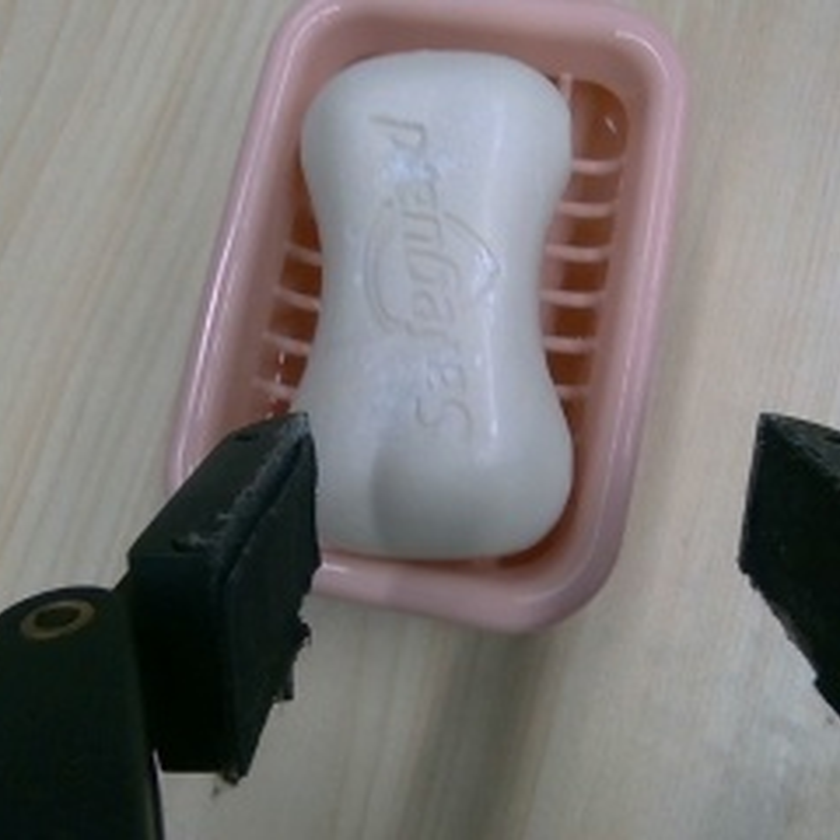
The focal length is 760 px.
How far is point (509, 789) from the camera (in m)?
0.157
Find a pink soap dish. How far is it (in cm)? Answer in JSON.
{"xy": [586, 43], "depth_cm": 14.9}
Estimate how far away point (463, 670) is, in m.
0.161
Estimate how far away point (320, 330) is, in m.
0.129
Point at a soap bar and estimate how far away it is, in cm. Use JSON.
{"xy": [435, 155], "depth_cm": 12.8}
